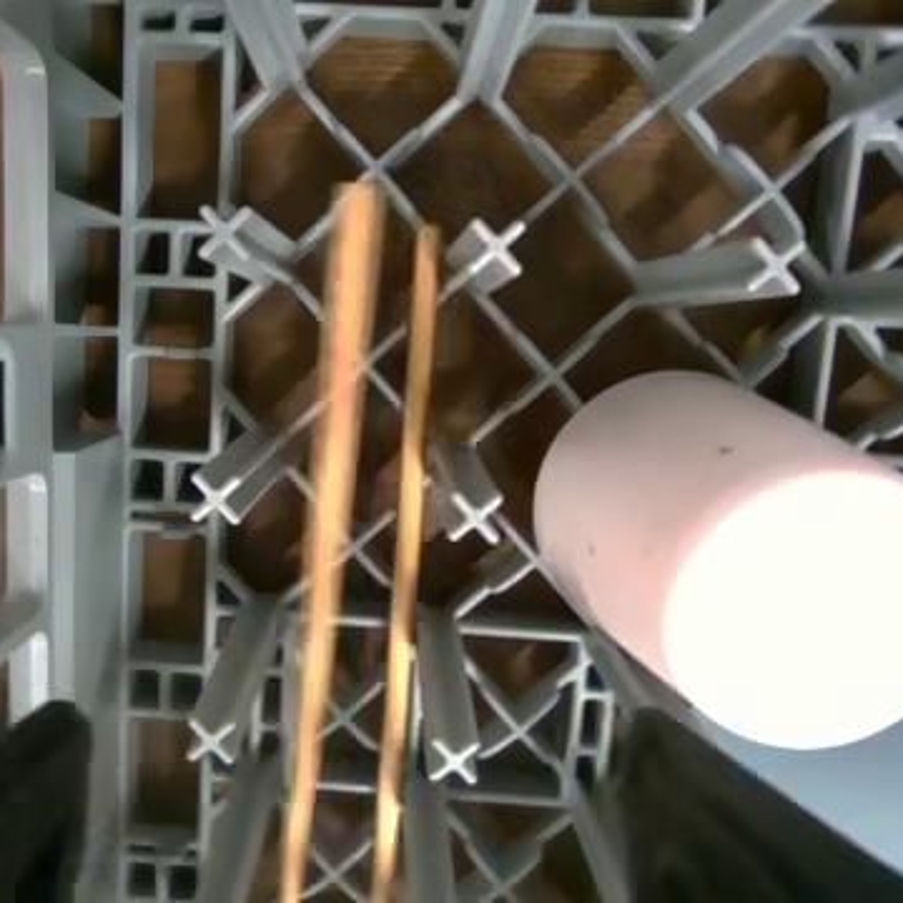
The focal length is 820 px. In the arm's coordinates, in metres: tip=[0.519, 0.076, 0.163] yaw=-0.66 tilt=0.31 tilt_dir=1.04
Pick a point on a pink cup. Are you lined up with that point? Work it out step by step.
Pink cup: at (753, 553)
Going straight down, the gripper lands at: (372, 503)
Gap right in the picture ≈ 0.071 m
Gap up in the picture ≈ 0.010 m (as if seen from straight overhead; perspective puts the point's pixel below the landing spot)
Picture right, in the arm's axes = (cos(yaw), sin(yaw)) = (cos(-0.66), sin(-0.66)) = (0.790, -0.613)
Picture up, in the arm's axes = (-sin(yaw), cos(yaw)) = (0.613, 0.790)
Move = gap right × picture right + gap up × picture up = 0.071 × (0.790, -0.613) + 0.010 × (0.613, 0.790) = (0.062, -0.036) m
Goal = tip + move = (0.519, 0.076) + (0.062, -0.036) = (0.581, 0.040) m
Distance to move = √(0.062² + (-0.036)²) = 0.072 m
Lined up (within 0.02 m)? 0.072 ≥ 0.02, so no
